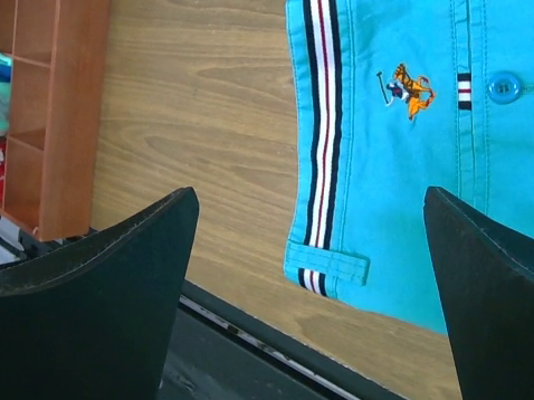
How far past the fingertips, in the pointing direction, is the turquoise garment at (523, 0), in cm? Roughly is fine.
~10cm

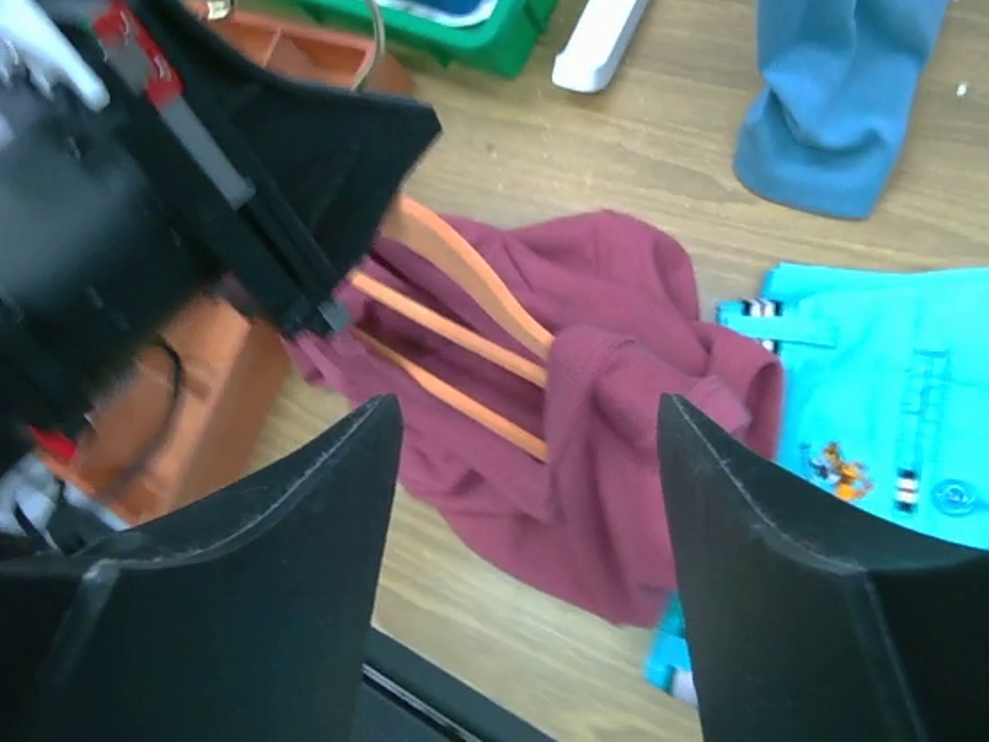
How far past the fingertips, in the pointing direction, is the turquoise garment at (963, 382), in cm? Roughly is fine.
~10cm

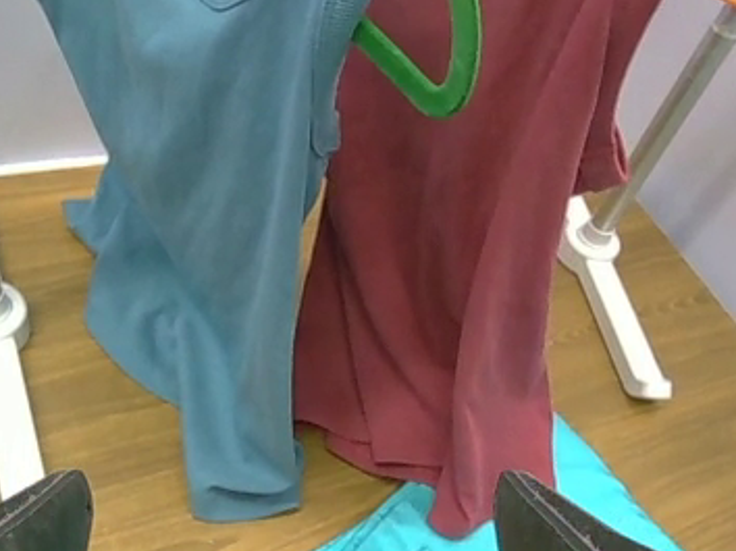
How far past the fingertips, in the pointing direction, is the turquoise garment at (202, 50), in cm? Roughly is fine.
~32cm

